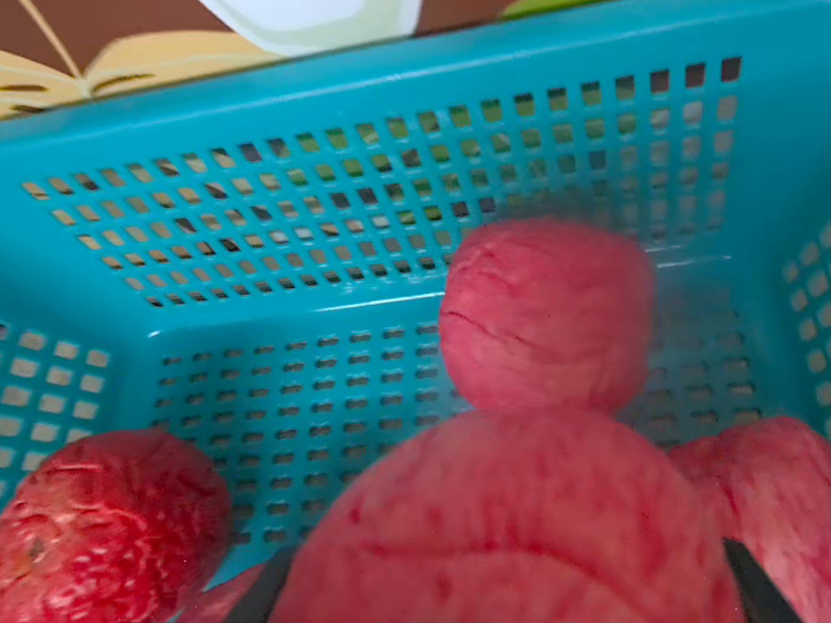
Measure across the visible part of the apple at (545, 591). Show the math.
Physical size ≈ 5.7 cm
Opposite edges: (283, 591), (737, 591)
Size in the image = 737 − 283 = 454 px
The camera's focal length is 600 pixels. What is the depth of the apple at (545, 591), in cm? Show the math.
Depth = focal length × physical size / size in the image = 600 × 5.7 / 454 = 7.5 cm
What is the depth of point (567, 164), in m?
0.216
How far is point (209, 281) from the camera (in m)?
0.257
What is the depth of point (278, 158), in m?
0.208
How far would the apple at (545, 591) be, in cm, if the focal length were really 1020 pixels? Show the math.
Depth = focal length × physical size / size in the image = 1020 × 5.7 / 454 = 12.8 cm
